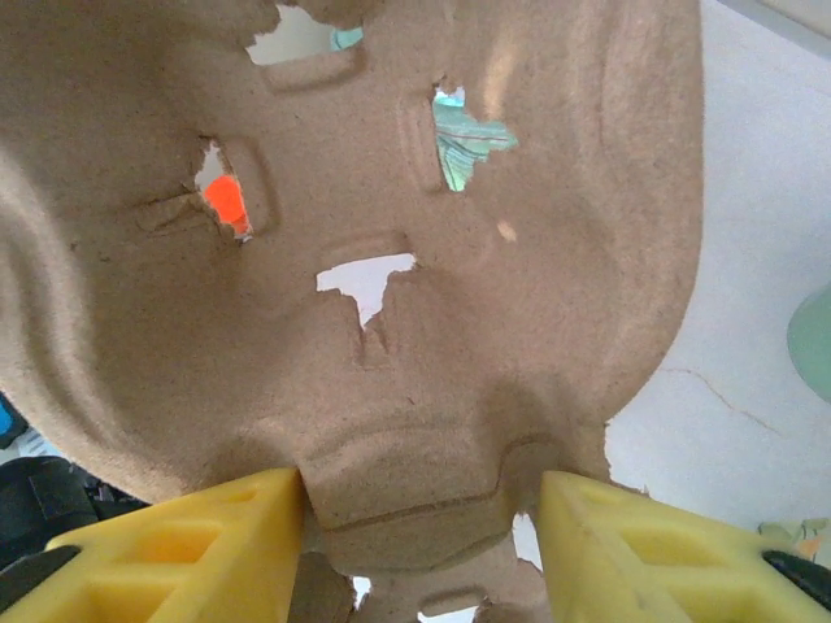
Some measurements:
Question: Fingertips: closer than 4 centimetres to the carrier near 390,195? (Y/N)
Answer: N.

